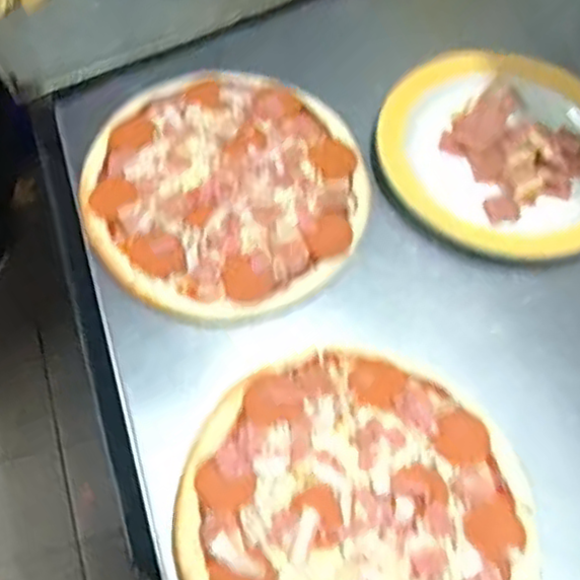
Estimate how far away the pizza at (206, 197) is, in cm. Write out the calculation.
Edges: (79, 197), (371, 197)
Actual size ≈ 26.8 cm
Apparent size = 371 - 79 = 292 px
Focal length ≈ 720 px
Distance = focal length × actual size / apparent size = 720 × 26.8 / 292 = 66.1 cm
